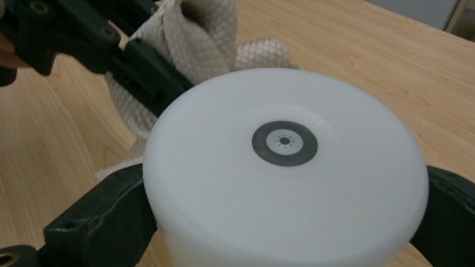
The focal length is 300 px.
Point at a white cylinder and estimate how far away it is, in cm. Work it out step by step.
Pixel: (285, 169)
Edge pixels: (147, 194), (426, 194)
Size in pixels = 426 - 147 = 279 px
True size: about 6.1 cm
Depth = focal length * true size / size in pixels = 300 * 6.1 / 279 = 6.6 cm
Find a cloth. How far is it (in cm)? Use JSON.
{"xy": [189, 30], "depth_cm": 11.9}
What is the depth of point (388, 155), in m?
0.069
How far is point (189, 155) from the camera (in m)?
0.067
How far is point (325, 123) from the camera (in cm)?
7.7
